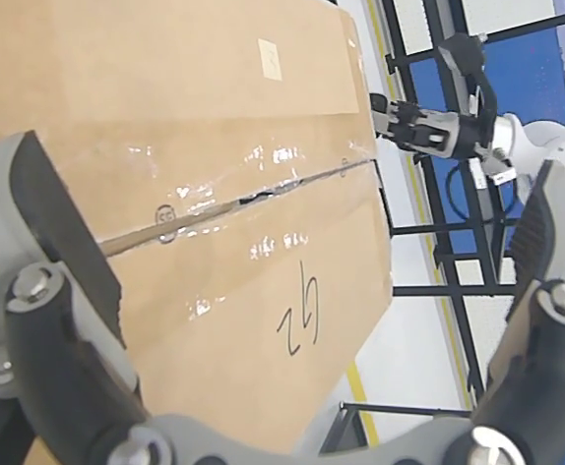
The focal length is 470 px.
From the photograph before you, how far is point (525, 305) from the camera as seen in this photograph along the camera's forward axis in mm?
87

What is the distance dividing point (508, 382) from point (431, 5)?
3.058 ft

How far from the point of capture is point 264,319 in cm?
21.8

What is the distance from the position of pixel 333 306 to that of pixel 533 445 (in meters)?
0.217

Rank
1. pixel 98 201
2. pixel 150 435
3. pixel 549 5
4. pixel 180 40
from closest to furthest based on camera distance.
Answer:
pixel 150 435, pixel 98 201, pixel 180 40, pixel 549 5

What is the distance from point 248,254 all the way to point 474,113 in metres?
0.429

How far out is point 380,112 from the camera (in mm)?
528

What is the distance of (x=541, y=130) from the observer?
0.516 m

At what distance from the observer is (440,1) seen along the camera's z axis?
0.870 metres

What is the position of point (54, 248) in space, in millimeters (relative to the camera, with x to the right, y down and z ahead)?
(-43, 3, 93)

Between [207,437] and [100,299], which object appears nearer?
[207,437]

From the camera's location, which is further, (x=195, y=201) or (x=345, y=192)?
(x=345, y=192)

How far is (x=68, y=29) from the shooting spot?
0.127 m

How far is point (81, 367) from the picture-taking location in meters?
0.081

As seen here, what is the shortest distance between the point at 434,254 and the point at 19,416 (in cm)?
315.2

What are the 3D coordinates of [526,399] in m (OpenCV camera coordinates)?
(0.037, 0.025, 0.074)

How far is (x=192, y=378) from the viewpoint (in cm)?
17.2

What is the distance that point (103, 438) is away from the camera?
0.074 metres

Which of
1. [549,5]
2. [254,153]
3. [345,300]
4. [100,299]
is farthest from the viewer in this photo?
[549,5]

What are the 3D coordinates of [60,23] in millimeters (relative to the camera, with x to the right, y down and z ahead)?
(-62, -57, 124)

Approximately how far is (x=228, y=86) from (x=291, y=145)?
0.061 metres

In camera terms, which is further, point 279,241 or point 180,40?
point 279,241

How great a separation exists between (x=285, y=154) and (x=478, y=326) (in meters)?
3.574
